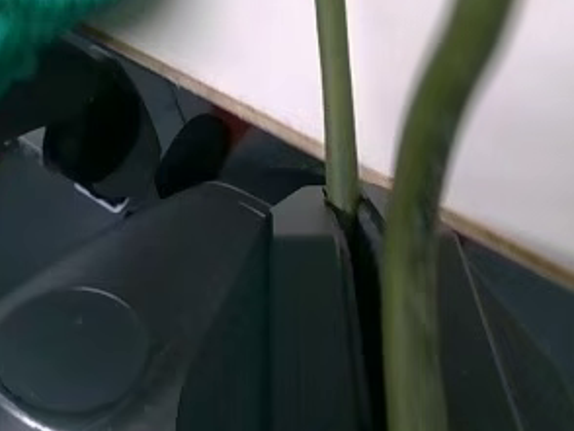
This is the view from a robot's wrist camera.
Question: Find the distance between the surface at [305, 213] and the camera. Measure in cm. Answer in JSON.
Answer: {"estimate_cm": 8.4}

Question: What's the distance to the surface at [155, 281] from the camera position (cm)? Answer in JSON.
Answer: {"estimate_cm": 32.1}

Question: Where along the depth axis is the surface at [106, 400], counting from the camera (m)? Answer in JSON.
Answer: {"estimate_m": 0.275}

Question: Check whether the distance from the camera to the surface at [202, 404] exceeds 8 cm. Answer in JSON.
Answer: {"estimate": false}

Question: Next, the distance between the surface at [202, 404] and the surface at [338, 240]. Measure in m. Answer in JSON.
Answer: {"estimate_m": 0.022}

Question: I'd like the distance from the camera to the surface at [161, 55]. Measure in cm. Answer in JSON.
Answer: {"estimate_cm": 17.2}

